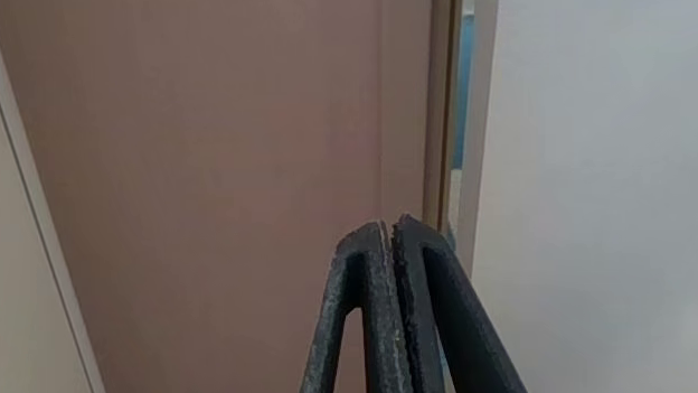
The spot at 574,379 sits 63.4 centimetres from the camera.
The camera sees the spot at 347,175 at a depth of 61.4 centimetres.
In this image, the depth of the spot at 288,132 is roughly 59.4 centimetres.
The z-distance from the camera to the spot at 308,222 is 63.5 centimetres.
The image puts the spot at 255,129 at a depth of 59.1 centimetres.
